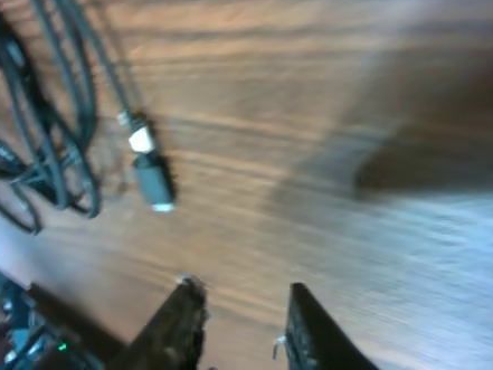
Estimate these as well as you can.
tool tip to the plug located at (153, 178), distance please
I need it in cm. Tell me briefly. -> Around 6.9 cm, I'd say.
